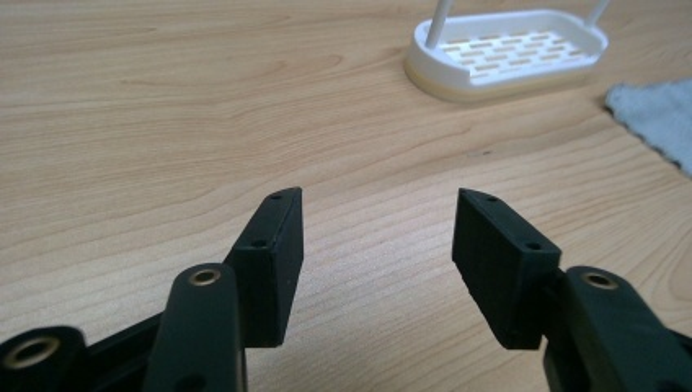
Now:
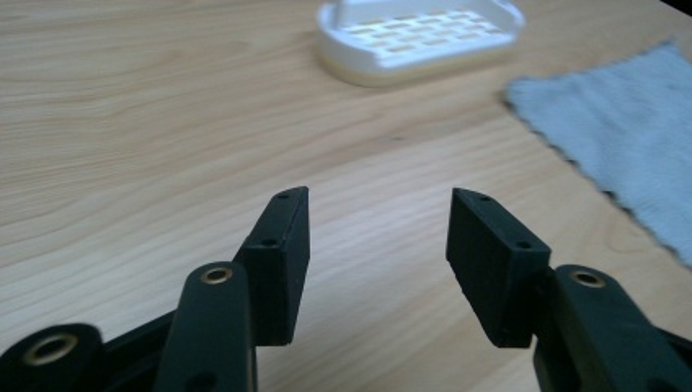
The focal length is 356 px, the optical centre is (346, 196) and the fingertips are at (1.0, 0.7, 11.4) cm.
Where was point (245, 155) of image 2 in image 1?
[349, 160]
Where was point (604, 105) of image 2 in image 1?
out of view
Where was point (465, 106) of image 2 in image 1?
[549, 125]
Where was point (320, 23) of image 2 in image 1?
[415, 40]
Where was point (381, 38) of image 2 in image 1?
[468, 56]
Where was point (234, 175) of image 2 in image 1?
[340, 177]
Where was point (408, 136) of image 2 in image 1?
[496, 151]
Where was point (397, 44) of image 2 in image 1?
[483, 63]
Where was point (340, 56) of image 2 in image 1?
[431, 72]
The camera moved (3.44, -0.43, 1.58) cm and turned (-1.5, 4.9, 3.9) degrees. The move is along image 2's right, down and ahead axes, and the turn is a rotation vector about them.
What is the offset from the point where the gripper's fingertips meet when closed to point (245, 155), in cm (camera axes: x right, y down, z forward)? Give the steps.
Match in image 1: (349, 160)
Lens distortion: small
With the camera's turn undone = (349, 160) rotated by (1.5, -4.9, -3.9) degrees = (316, 151)
Parallax in x = 316 - 245 = 71 px
Pixels from centre = 316 - 346 = -30 px
Depth = (focal length × move right - pixels from centre × move ahead) / parallax = (356 × 3.44 - (-30) × 1.58) / 71 = (1224.64 - (-47.4)) / 71 = 1272.04 / 71 = 17.9 cm
Right of the camera = (x - centre x) × depth / focal length = (245 - 346) × 17.9 / 356 = -5.1 cm
Down from the camera = (y - centre y) × depth / focal length = (155 - 196) × 17.9 / 356 = -2.1 cm
From the fingertips = (right, down, depth) - fingertips = (-5.1, -2.1, 17.9) - (1.0, 0.7, 11.4) = (-6.1, -2.8, 6.5) cm
Between the fingers? no
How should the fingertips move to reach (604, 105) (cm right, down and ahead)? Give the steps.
Match in image 1: out of view, so can't triangulate
Depth by eye ≈ 25.9 cm
Right of the camera ≈ 19.0 cm
Down from the camera ≈ -6.7 cm
From the fingertips = (right, down, depth) - fingertips = (19.0, -6.7, 25.9) - (1.0, 0.7, 11.4) = (18.0, -7.4, 14.5) cm
Between the fingers? no
